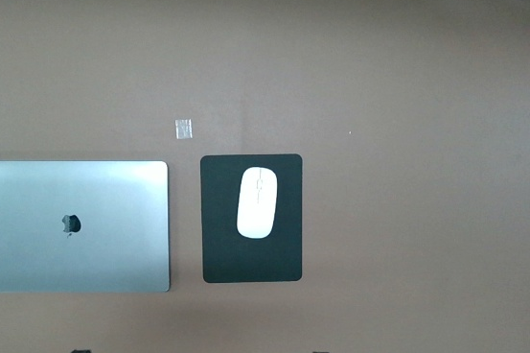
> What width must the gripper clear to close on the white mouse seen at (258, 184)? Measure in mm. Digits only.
60
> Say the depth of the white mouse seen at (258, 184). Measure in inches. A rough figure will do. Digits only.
23
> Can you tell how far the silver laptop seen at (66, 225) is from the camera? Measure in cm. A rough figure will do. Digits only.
59
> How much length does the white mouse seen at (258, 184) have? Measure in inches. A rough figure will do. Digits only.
4
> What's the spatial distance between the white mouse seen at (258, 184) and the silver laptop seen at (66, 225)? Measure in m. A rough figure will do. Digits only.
0.31
